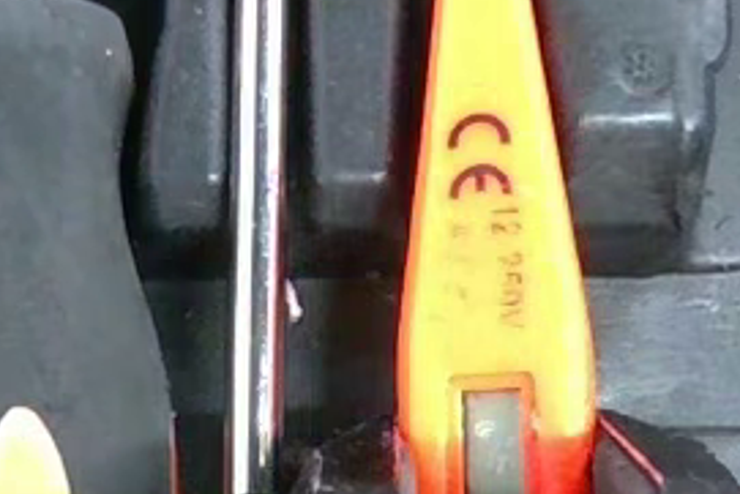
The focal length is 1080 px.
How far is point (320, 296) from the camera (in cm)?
11.4
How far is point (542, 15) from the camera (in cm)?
10.3
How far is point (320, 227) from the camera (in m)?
0.105
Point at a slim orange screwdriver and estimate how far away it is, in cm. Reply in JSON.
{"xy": [476, 364], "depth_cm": 8.9}
